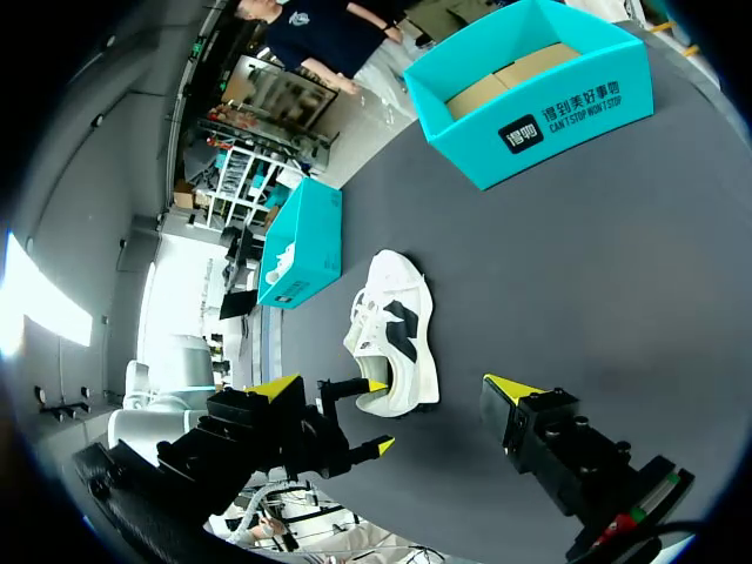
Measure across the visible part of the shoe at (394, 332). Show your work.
Real span ≈ 13.3 cm
Edge pixels: (345, 337), (427, 330)
Span in pixels = √((427 - 345)² + (337 - 330)²) = 82 px
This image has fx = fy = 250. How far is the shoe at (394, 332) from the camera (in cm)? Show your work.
Depth = focal length × real span / span in pixels = 250 × 13.3 / 82 = 40.5 cm
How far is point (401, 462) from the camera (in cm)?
38.9
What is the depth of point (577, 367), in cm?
22.6
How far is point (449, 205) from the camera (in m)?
0.41
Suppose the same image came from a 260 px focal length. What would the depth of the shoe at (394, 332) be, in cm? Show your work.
Depth = focal length × real span / span in pixels = 260 × 13.3 / 82 = 42.2 cm
